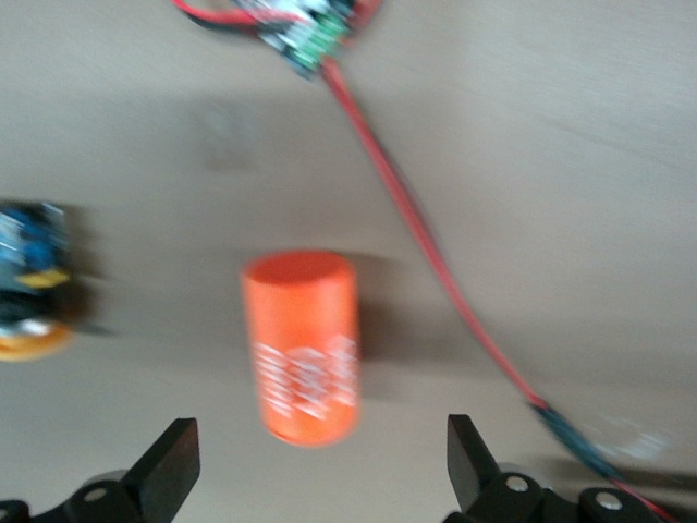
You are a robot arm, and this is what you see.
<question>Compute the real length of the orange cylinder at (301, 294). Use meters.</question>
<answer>0.092 meters</answer>
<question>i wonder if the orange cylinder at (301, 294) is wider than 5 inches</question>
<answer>no</answer>
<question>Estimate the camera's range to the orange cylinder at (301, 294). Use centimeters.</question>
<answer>17.1 centimeters</answer>
